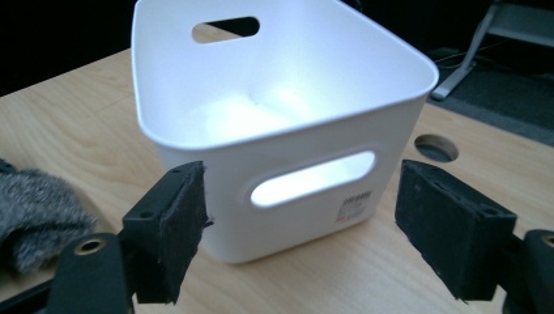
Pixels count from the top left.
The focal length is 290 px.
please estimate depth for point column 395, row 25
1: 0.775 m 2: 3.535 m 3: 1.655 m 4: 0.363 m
3: 1.655 m
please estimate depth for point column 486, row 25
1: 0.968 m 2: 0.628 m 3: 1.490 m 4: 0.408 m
3: 1.490 m
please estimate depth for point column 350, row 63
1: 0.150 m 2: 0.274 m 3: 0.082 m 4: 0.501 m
2: 0.274 m
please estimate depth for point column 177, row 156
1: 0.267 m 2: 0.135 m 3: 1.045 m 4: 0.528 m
2: 0.135 m
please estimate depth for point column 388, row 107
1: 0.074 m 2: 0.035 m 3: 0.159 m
3: 0.159 m
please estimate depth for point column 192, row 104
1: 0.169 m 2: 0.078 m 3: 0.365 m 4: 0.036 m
3: 0.365 m
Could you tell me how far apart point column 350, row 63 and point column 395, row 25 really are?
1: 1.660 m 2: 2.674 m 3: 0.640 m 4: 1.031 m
1: 1.660 m
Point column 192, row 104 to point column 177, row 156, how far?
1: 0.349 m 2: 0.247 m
2: 0.247 m
